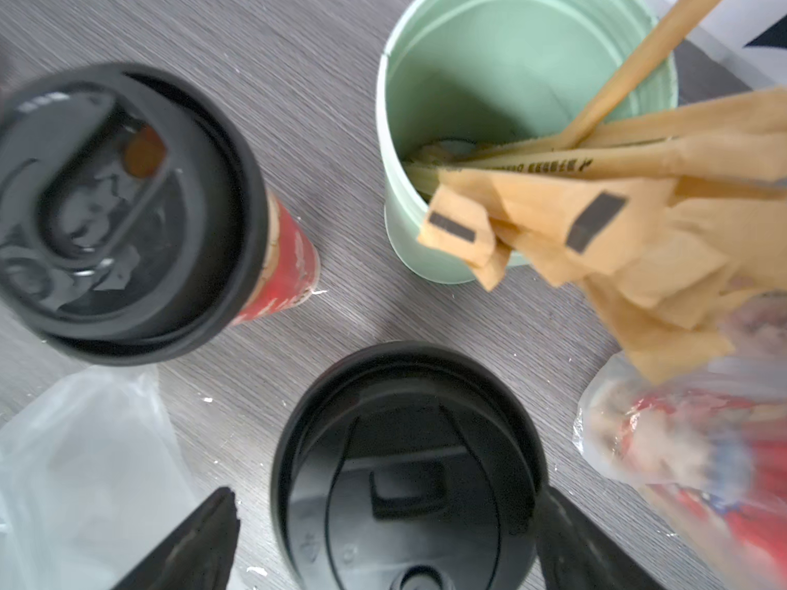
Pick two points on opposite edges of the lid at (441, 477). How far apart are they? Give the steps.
Actual span ≈ 8.3 cm
Edge pixels: (272, 477), (543, 477)
Span in the image = 543 − 272 = 271 px
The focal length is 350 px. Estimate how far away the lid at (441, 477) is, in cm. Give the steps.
Distance = focal length × actual span ÷ span in the image = 350 × 8.3 ÷ 271 = 10.7 cm
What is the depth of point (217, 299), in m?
0.112
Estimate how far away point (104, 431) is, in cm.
27.9
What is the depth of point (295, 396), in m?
0.277
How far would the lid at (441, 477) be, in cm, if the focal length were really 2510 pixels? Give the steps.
Distance = focal length × actual span ÷ span in the image = 2510 × 8.3 ÷ 271 = 76.9 cm
